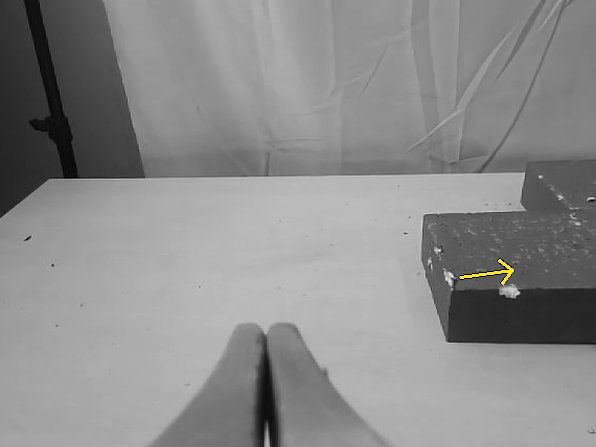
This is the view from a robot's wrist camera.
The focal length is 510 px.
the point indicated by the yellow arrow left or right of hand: Right
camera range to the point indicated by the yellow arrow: 39.3 cm
